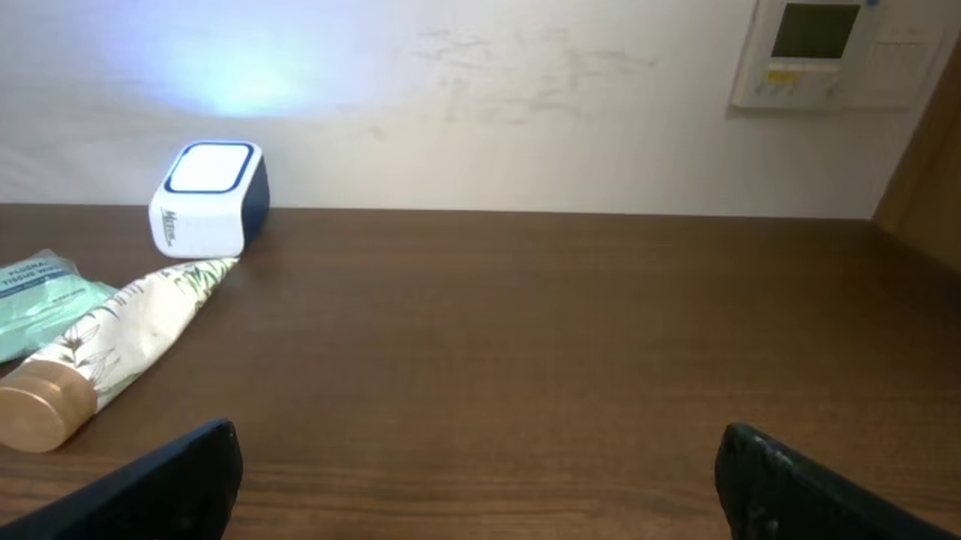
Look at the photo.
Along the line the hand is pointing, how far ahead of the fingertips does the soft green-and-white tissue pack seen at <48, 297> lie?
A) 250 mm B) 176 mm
A
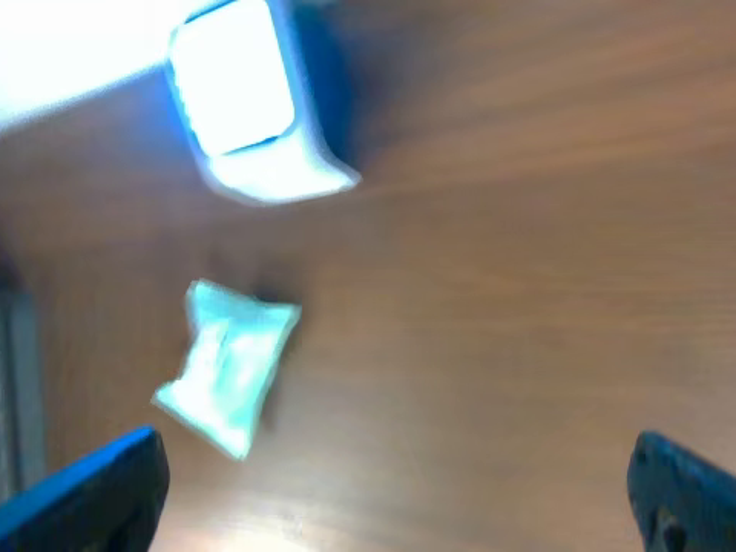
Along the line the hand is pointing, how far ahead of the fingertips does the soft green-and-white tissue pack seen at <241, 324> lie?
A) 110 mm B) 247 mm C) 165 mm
B
